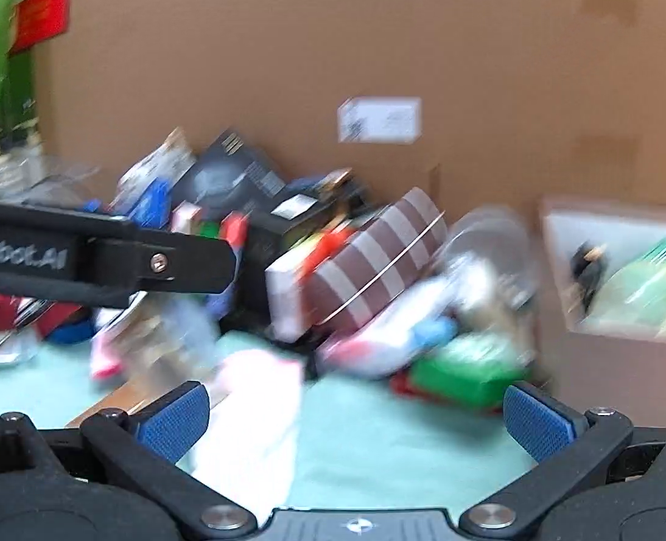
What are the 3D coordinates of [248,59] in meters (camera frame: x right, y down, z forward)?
(-0.101, -0.245, 0.480)

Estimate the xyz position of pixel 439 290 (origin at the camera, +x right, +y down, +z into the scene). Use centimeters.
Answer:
(9.4, 1.8, 39.2)

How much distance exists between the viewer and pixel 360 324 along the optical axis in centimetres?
37.0

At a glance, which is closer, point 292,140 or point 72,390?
point 72,390

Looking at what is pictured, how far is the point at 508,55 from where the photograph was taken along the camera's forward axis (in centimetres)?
38.0

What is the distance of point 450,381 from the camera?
308 mm

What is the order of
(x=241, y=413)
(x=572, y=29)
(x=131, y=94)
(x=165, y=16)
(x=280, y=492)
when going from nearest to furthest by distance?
(x=280, y=492) < (x=241, y=413) < (x=572, y=29) < (x=165, y=16) < (x=131, y=94)

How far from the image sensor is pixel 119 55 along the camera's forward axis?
1.789 feet

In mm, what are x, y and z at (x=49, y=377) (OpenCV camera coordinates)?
(-274, 100, 362)

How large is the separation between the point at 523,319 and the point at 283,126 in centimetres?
33.3

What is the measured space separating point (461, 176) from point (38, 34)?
735 millimetres

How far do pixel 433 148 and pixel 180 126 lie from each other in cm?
32.8

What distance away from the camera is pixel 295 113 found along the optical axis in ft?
1.601

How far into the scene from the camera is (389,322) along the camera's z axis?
1.242 feet

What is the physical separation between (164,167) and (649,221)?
0.562 metres

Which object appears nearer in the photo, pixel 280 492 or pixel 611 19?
pixel 280 492

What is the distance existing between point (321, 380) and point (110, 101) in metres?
0.514

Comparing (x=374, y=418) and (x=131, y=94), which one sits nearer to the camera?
(x=374, y=418)

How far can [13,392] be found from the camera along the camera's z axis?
335 millimetres

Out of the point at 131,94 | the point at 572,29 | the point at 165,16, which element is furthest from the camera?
the point at 131,94

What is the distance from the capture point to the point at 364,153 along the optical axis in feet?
1.566

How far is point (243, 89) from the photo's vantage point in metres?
0.499

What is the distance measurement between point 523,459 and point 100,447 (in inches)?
11.78
